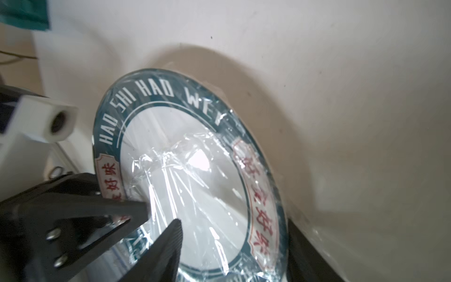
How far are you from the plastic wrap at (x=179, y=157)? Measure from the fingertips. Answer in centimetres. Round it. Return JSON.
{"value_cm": 6}
